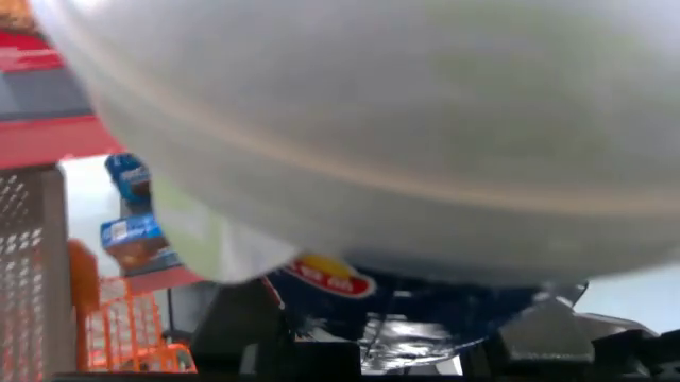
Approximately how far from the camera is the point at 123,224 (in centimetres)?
58.8

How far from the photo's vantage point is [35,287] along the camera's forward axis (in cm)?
28.2

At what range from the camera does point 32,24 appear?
1.049 ft

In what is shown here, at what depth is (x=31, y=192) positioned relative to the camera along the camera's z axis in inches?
12.55

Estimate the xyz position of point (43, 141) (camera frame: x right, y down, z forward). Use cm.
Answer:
(-27.4, -4.8, 32.4)

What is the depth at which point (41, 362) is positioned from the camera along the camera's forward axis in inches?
10.28

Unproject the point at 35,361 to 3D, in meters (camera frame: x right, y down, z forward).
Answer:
(-0.227, 0.125, 0.262)

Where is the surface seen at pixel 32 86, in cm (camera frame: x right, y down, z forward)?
(-27.9, -9.8, 31.9)

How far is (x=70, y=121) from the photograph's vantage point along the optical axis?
0.325 metres

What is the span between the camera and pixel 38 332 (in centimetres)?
26.9

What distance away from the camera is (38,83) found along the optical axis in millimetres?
323

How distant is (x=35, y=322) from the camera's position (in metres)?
0.272

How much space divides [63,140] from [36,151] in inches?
0.95

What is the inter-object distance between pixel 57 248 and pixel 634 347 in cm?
51.0
